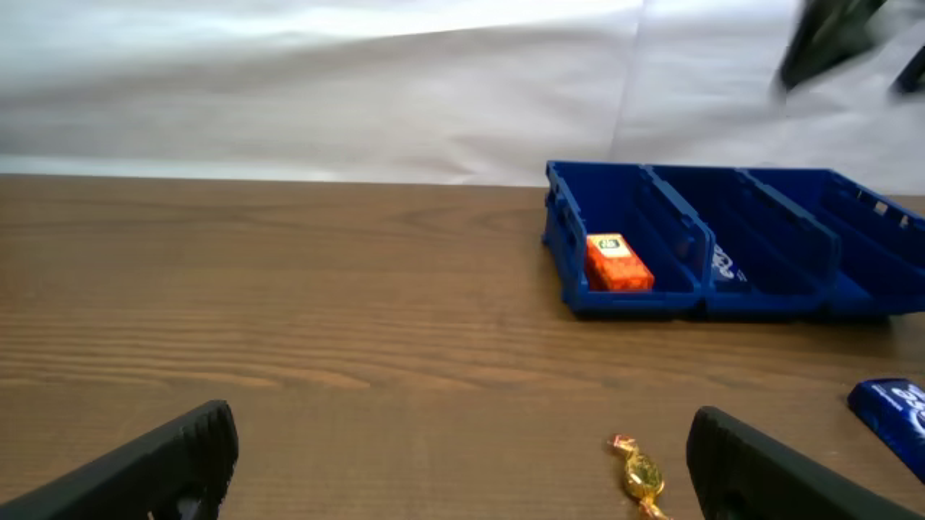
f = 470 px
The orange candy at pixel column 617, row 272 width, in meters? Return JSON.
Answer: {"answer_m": 0.046}
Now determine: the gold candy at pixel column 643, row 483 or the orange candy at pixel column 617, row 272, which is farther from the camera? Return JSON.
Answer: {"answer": "orange candy"}
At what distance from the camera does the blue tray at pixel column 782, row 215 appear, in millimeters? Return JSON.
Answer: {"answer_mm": 397}
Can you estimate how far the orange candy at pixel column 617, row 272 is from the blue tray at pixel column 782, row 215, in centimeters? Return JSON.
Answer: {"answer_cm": 16.2}
